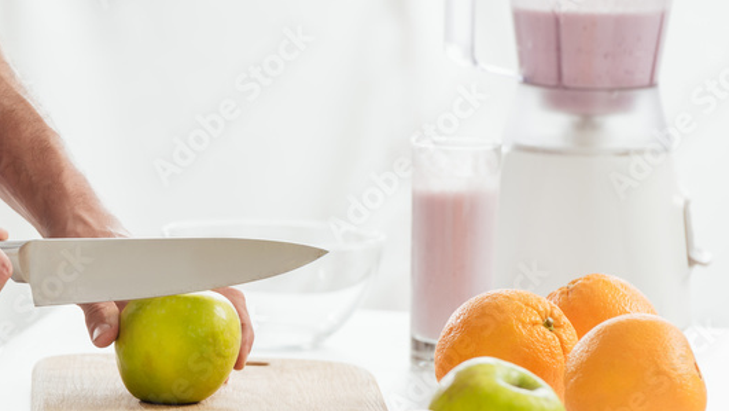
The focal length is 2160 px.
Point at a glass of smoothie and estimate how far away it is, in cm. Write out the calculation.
Position in the image: (450, 232)
Edges: (429, 364), (464, 142)
Span in pixels = √((464 - 429)² + (364 - 142)²) = 225 px
Actual span ≈ 16.1 cm
Depth = focal length × actual span / span in pixels = 2160 × 16.1 / 225 = 154.6 cm
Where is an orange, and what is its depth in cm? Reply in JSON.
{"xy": [634, 386], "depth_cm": 124.9}
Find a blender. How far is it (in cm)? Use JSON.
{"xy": [585, 88], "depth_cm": 155.1}
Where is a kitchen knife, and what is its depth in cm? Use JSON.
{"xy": [142, 265], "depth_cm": 131.9}
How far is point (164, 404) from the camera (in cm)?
134.6
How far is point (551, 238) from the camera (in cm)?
153.2
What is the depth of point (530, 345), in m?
1.326
